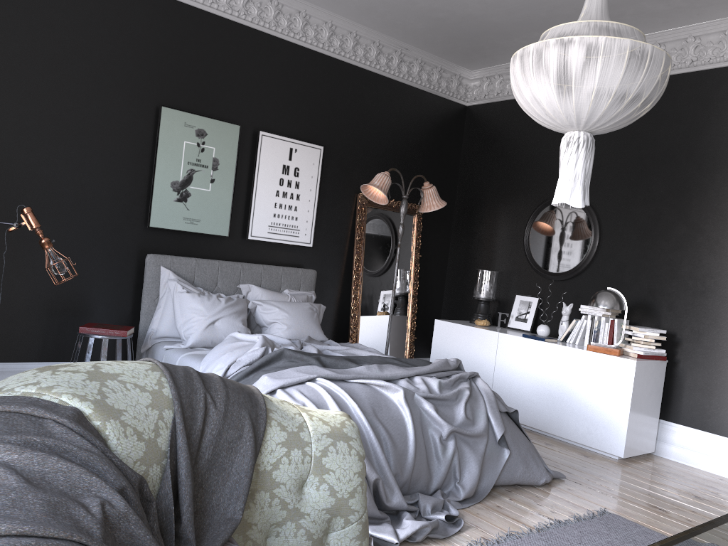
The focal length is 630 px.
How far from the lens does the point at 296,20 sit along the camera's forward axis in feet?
20.4

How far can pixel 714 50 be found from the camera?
5.59 meters

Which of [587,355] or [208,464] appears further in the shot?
[587,355]

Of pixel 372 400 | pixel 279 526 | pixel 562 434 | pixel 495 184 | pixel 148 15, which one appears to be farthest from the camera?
pixel 495 184

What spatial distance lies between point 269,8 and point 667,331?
4799 millimetres

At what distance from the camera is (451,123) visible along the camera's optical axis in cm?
777

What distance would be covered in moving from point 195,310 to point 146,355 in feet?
1.94

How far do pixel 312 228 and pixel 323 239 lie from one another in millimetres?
214

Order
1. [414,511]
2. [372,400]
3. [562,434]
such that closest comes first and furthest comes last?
[414,511], [372,400], [562,434]

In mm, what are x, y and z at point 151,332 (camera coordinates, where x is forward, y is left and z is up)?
(5342, 1804, -396)

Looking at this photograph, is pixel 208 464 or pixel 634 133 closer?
pixel 208 464

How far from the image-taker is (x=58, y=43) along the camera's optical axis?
16.3 ft

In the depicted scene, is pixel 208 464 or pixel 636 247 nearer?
pixel 208 464

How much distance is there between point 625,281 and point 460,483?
123 inches

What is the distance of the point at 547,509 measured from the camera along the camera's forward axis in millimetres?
4078

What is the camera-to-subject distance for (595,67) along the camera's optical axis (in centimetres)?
288

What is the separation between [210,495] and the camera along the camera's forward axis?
5.13ft

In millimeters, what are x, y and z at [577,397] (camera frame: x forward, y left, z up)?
(5732, -1943, -1014)

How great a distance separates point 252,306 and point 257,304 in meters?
0.06

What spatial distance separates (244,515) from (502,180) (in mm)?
6301

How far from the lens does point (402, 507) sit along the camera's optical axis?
355 centimetres

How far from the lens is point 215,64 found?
579 cm

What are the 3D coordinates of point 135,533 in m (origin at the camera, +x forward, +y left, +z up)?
(1.10, 0.40, -0.43)
